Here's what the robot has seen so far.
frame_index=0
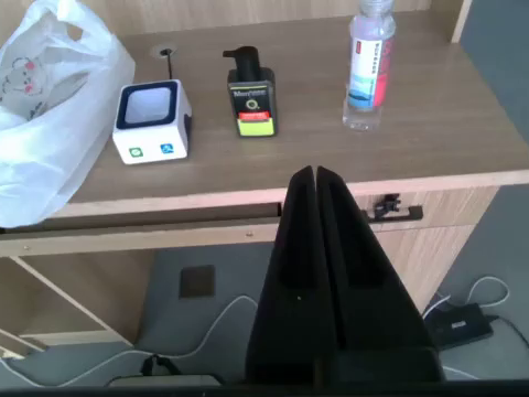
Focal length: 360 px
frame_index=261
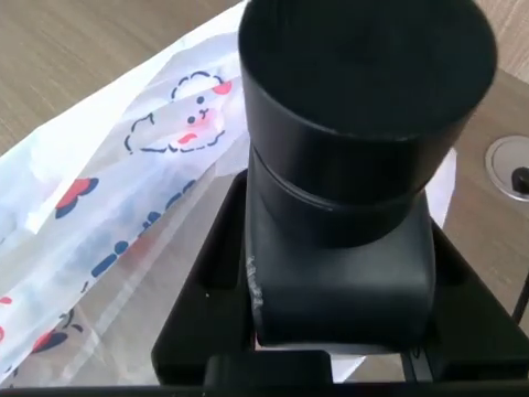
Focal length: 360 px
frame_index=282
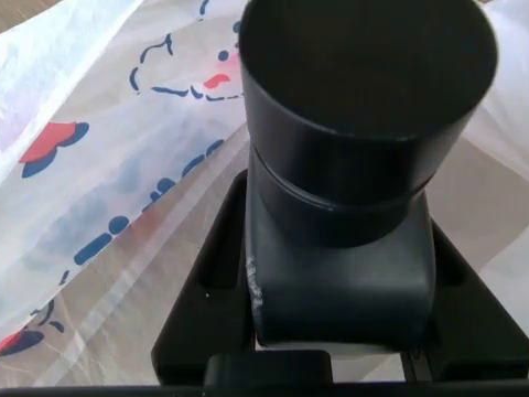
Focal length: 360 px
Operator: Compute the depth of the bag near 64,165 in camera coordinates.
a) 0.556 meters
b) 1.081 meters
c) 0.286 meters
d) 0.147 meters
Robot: d
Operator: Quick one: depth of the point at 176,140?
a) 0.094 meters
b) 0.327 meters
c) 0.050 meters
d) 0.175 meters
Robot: d
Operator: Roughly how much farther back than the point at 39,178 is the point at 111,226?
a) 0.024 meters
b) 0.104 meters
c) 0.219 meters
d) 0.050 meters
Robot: a
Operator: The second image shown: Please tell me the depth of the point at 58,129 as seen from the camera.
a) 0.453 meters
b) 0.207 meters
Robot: b
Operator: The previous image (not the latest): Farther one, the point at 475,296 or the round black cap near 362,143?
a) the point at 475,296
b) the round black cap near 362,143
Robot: a
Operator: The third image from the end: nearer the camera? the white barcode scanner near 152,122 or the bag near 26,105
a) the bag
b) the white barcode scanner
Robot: b
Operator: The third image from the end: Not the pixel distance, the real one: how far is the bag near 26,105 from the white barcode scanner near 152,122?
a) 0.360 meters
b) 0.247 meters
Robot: b
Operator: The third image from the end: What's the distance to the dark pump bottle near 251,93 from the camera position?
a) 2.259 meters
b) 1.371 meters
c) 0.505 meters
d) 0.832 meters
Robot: c
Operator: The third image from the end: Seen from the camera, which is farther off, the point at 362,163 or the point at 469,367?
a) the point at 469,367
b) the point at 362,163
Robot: a
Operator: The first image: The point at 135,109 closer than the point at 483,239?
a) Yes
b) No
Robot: a
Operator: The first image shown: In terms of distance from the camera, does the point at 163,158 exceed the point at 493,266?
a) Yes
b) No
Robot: b
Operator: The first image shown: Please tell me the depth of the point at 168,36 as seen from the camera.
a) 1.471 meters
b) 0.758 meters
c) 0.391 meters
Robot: b
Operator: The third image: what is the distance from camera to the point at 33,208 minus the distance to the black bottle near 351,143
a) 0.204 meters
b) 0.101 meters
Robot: b
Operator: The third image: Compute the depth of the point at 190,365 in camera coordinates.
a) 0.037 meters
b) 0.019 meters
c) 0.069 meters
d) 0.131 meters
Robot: c
